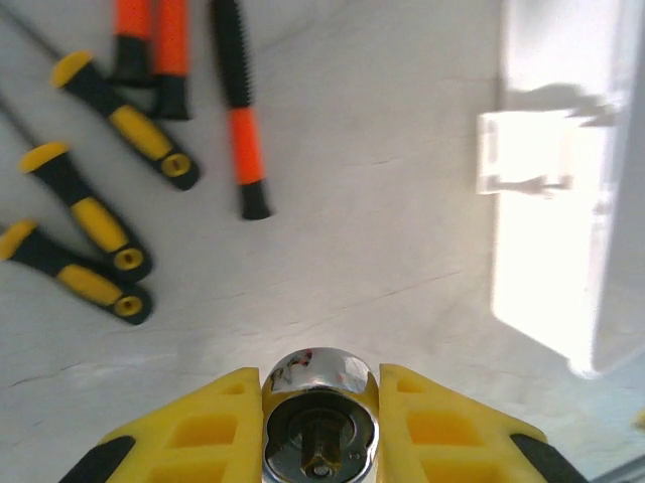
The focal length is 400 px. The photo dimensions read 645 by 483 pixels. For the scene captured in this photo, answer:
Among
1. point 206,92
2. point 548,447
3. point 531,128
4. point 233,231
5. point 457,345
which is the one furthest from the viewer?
point 457,345

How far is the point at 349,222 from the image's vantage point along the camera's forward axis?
21.6cm

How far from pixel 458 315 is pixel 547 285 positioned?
6.2 centimetres

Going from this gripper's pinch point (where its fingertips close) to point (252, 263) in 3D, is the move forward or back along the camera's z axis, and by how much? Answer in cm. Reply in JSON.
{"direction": "forward", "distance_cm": 10.4}

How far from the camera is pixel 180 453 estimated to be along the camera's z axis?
5.8 cm

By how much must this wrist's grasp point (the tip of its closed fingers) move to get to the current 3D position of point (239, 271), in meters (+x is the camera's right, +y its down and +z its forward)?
(-0.039, -0.021, 0.102)

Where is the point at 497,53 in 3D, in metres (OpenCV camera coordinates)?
(0.106, -0.111, 0.230)

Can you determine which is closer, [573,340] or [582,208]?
[582,208]

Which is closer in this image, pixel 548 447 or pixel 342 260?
pixel 548 447

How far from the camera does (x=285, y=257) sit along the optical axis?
204 millimetres

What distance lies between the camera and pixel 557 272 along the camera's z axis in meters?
0.22

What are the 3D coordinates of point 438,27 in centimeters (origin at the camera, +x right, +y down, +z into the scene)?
(6.5, -11.5, 20.9)

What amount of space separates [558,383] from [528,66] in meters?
0.29

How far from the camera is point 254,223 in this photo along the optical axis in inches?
7.56

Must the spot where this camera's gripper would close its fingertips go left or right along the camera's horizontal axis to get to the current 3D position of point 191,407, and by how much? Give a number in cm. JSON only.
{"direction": "left", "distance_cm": 2.4}

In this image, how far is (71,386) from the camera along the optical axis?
17.4 centimetres

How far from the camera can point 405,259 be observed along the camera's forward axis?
0.786 feet

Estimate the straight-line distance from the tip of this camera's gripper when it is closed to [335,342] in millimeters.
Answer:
142

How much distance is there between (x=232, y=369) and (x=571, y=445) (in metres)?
0.39

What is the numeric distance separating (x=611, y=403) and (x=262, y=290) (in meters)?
0.43

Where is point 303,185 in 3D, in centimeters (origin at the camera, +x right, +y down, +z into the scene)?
(-0.6, -2.9, 19.8)

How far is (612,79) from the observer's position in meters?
0.17

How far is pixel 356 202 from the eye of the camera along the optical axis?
0.703 feet

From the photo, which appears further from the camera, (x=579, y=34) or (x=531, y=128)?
(x=531, y=128)

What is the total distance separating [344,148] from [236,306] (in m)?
0.10

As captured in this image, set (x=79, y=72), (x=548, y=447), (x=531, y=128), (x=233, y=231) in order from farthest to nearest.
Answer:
(x=531, y=128) → (x=233, y=231) → (x=79, y=72) → (x=548, y=447)

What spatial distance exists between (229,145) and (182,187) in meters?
0.03
